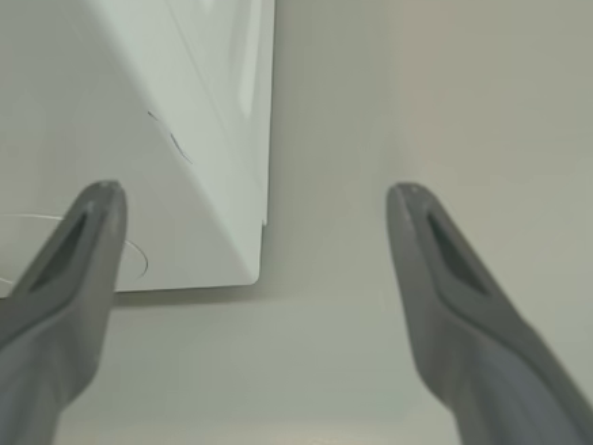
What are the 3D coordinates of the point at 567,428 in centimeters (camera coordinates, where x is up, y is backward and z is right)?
(-2.1, -7.3, 2.8)

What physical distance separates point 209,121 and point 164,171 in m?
0.05

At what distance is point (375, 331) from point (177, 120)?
194 millimetres

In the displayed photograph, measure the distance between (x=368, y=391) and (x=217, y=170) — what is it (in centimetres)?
15.5

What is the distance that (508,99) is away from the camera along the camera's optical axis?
487mm

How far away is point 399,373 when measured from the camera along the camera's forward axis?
1.284 ft

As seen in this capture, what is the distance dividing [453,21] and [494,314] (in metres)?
0.49

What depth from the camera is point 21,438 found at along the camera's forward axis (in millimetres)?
71

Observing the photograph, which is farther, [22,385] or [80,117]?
[80,117]

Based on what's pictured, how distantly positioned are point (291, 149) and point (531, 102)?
17.2 cm

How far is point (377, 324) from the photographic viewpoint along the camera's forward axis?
409 mm

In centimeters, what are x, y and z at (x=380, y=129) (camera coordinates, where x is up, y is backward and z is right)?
(6.9, -49.3, 6.0)

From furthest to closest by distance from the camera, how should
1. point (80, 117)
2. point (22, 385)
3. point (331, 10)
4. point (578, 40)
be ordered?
point (331, 10) → point (578, 40) → point (80, 117) → point (22, 385)

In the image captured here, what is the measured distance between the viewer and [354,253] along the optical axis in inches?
17.29

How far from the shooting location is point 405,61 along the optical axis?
0.53 meters

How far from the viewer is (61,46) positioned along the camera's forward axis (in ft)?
0.76

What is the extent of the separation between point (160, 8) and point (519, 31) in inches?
13.52

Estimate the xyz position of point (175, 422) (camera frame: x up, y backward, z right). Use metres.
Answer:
(-0.118, -0.394, -0.073)

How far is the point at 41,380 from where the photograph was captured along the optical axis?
0.08 m

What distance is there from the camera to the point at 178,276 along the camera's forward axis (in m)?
0.39

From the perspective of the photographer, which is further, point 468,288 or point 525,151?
point 525,151

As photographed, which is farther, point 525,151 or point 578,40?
point 578,40

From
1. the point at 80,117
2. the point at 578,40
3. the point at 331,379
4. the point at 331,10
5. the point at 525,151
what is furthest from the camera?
the point at 331,10
